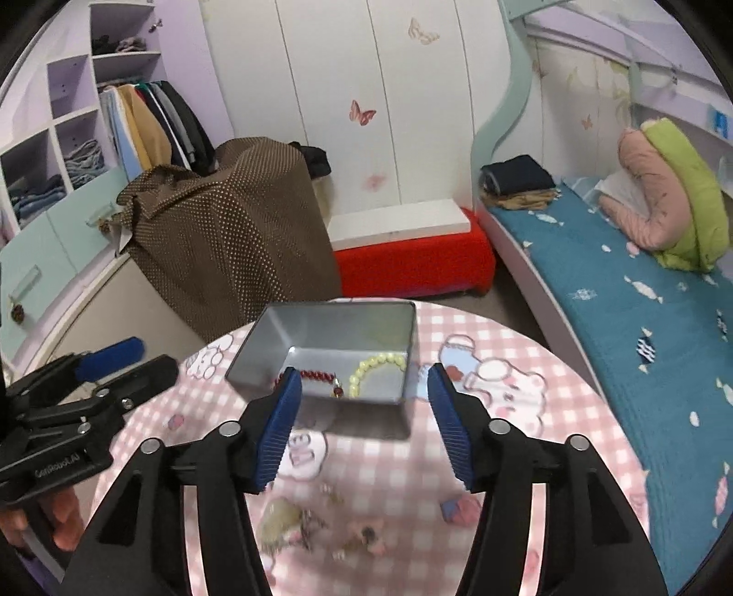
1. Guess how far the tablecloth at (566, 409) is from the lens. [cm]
around 18.9 cm
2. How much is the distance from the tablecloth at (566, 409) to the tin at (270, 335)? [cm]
around 28.9 cm
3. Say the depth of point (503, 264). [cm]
around 135.0 cm
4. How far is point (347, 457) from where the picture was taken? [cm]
around 20.5 cm
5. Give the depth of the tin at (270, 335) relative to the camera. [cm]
around 27.2 cm
